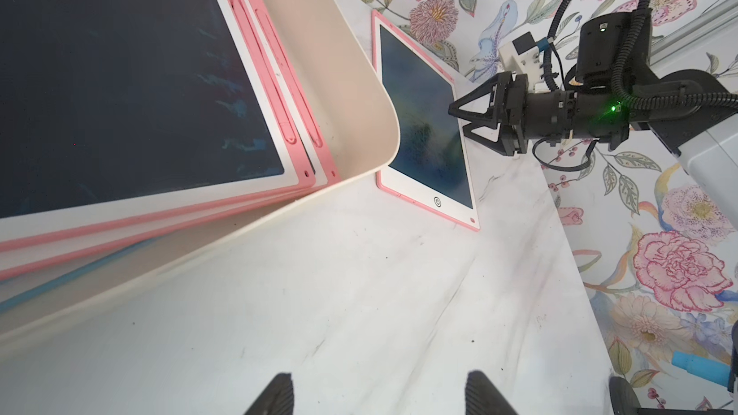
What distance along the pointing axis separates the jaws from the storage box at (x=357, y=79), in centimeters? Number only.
20.9
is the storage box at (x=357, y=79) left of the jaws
Yes.
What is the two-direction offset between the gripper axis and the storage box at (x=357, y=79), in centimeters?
left by 2.0 / up by 7.2
